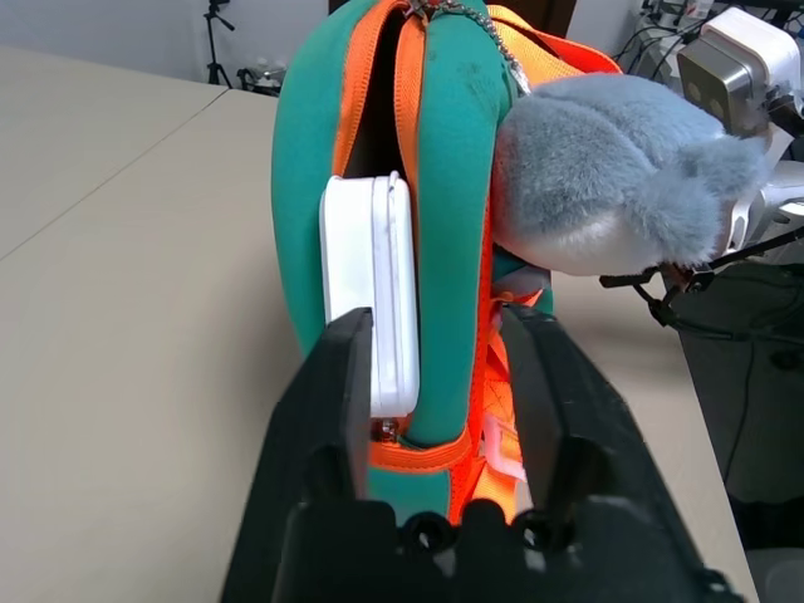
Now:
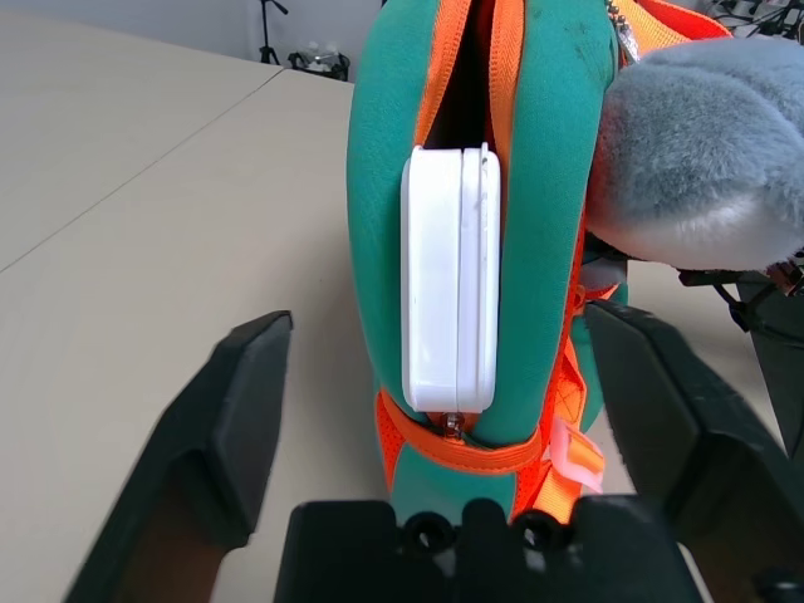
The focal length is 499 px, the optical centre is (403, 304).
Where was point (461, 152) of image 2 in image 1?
[373, 181]
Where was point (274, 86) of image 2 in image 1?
[219, 106]
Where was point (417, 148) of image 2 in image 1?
[333, 178]
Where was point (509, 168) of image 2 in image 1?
[417, 193]
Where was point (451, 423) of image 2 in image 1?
[386, 428]
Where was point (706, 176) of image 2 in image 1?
[576, 197]
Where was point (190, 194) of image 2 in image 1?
[136, 218]
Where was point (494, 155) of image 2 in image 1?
[403, 182]
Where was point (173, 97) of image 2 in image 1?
[116, 120]
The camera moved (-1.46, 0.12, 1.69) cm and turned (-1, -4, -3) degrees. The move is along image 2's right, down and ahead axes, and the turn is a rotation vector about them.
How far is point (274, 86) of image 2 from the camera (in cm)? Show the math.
Same point in image 1: (219, 106)
Lens distortion: small
Corrected for the turn = (219, 106) rotated by (1, 4, 3) degrees = (267, 92)
Disparity in x = 267 - 274 = -7 px, too small to triangulate
Depth by eye ≈ 70.8 cm
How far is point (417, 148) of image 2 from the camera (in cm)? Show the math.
Same point in image 1: (333, 178)
Lens distortion: small
Corrected for the turn = (333, 178) rotated by (1, 4, 3) degrees = (375, 167)
Disparity in x = 375 - 417 = -42 px
Pixels from centre = 375 - 403 = -28 px
Depth = (focal length × move right - pixels from centre × move ahead) / disparity = (499 × (-1.46) - (-28) × 1.69) / (-42) = (-728.54 - (-47.32)) / (-42) = -681.22 / (-42) = 16.2 cm
